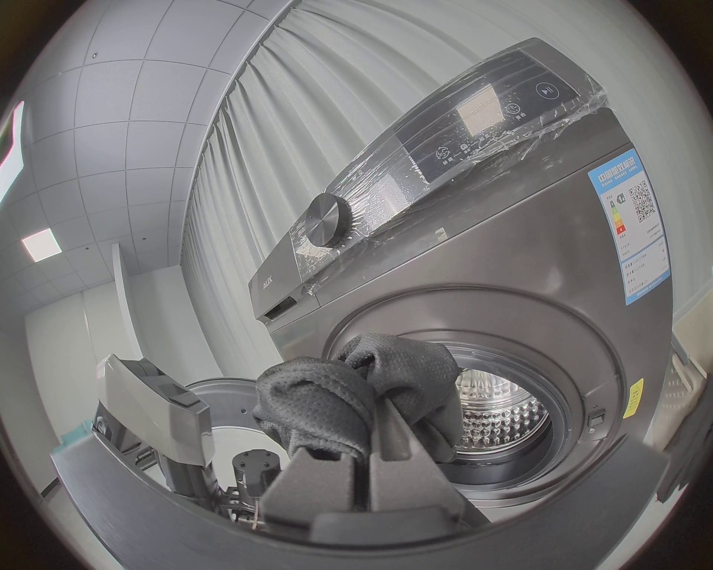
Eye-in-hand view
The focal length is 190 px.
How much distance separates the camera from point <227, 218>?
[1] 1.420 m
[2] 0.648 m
[1]
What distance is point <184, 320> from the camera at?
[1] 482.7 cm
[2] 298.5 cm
[2]
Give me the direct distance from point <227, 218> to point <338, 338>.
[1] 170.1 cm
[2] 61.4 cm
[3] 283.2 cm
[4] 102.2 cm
[1]
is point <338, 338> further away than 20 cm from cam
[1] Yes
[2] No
[1]
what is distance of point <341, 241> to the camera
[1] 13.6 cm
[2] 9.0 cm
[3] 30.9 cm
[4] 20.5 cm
[4]
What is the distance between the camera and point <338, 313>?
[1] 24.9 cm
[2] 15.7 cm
[1]
